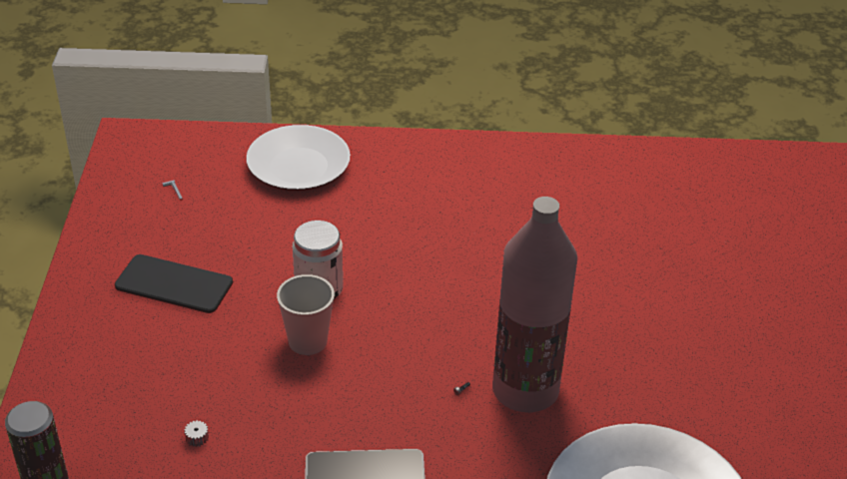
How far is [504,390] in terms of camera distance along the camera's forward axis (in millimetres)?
1670

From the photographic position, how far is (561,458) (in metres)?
1.597

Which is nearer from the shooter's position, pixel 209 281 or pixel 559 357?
pixel 559 357

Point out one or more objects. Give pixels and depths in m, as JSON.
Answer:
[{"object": "gear", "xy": [196, 433], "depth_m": 1.619}, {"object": "plate", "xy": [298, 157], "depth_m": 2.058}]

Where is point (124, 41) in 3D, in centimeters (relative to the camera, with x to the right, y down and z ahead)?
(-88.1, -58.4, 386.1)

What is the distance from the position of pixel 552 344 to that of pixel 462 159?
1.774ft

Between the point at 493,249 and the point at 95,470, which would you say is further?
the point at 493,249

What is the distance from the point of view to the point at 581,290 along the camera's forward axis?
185.1 cm

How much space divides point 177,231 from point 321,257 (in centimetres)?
28.0

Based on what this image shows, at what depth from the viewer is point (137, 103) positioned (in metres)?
2.895

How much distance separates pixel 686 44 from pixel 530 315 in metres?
2.539

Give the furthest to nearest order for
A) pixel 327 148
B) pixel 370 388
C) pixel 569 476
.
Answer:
pixel 327 148, pixel 370 388, pixel 569 476

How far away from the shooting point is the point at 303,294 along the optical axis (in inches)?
68.83

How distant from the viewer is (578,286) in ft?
6.094

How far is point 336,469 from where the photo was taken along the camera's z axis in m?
1.593

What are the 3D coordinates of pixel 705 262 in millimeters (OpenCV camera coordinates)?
(409, 34, 1902)

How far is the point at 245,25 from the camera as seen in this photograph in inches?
155.18

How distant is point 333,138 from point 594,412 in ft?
2.151
